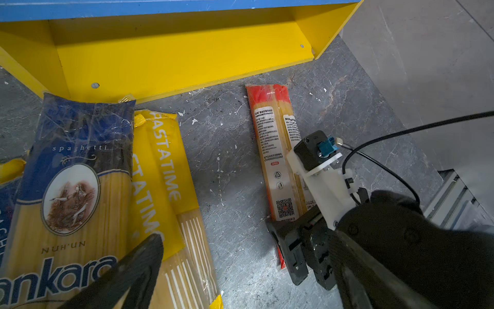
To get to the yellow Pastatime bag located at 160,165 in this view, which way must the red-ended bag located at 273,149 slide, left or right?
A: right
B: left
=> B
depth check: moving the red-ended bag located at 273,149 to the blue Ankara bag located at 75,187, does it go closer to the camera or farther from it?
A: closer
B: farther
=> A
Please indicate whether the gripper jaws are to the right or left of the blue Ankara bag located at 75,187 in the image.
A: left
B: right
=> B
